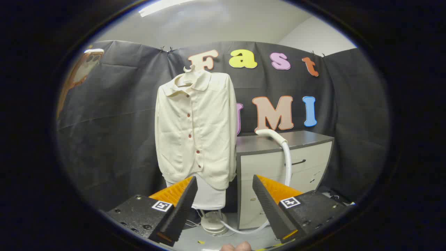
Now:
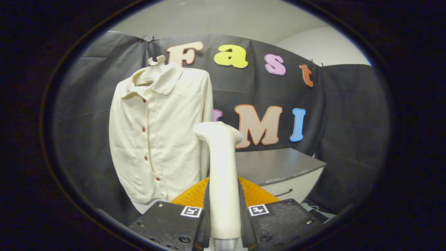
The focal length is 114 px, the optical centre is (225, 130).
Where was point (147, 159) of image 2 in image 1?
[190, 136]
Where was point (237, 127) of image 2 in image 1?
[256, 116]
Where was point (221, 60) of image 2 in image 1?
[235, 63]
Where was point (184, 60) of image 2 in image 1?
[205, 66]
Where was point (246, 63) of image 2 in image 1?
[255, 64]
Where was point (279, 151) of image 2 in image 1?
[294, 133]
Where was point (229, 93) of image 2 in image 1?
[246, 89]
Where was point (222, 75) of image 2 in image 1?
[238, 75]
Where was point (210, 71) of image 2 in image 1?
[229, 73]
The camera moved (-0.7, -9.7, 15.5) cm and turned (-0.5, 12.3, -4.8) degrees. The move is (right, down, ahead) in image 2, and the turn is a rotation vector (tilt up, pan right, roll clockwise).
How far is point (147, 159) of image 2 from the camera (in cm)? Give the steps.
Match in image 1: (190, 136)
Lens distortion: too large to triangulate
Depth by eye ≈ 28.8 cm
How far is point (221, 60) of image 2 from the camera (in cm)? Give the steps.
Match in image 1: (235, 63)
Lens distortion: too large to triangulate
Depth by eye ≈ 60.2 cm
